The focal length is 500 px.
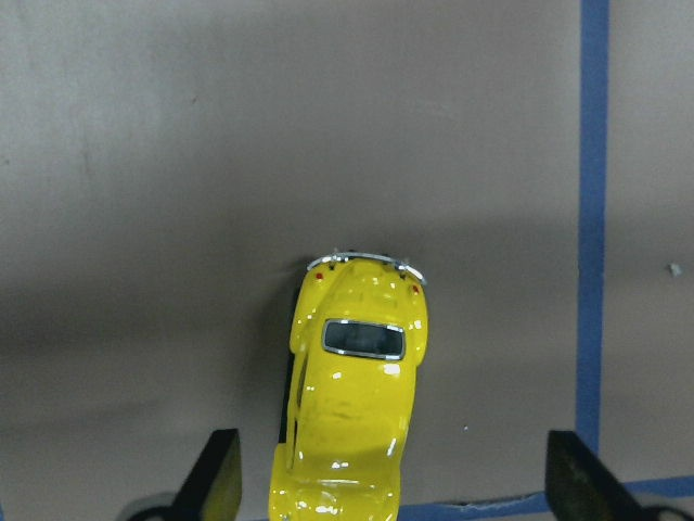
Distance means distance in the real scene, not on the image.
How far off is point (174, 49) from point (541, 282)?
152mm

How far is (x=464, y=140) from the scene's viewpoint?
17.4 cm

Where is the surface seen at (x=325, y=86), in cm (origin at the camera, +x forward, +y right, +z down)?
(16.8, -0.9, -5.8)

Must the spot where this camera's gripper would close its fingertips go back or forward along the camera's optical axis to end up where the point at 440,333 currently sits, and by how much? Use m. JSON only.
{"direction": "forward", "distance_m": 0.028}

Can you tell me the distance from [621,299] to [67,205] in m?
0.20

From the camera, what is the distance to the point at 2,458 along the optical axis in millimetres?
192

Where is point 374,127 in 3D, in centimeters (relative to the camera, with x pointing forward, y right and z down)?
(17.2, 0.8, -4.5)

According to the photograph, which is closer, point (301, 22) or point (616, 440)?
point (301, 22)

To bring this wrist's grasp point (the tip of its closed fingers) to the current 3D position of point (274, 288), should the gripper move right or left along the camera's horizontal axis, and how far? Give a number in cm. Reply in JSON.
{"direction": "left", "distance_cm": 4.0}

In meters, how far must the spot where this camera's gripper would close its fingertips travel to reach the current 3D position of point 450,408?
0.04

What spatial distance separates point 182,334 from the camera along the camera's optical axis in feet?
0.60

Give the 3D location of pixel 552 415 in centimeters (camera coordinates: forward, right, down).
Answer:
(19.8, 7.9, 6.1)

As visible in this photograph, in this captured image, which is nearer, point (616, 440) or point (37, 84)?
point (37, 84)

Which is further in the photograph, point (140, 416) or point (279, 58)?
point (140, 416)

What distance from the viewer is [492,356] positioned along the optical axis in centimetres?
19.1

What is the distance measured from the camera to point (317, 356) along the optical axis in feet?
0.50

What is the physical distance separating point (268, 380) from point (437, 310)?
0.226 feet

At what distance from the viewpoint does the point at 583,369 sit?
194 mm

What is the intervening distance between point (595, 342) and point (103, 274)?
18.4 centimetres

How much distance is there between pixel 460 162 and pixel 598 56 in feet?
0.19

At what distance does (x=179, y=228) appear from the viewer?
0.18 metres

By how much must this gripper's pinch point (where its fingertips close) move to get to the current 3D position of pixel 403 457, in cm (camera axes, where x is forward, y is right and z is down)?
(3.8, 0.9, 2.0)

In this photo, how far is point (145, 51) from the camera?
0.16m

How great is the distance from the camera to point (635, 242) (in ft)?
0.60

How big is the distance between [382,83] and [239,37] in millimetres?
49
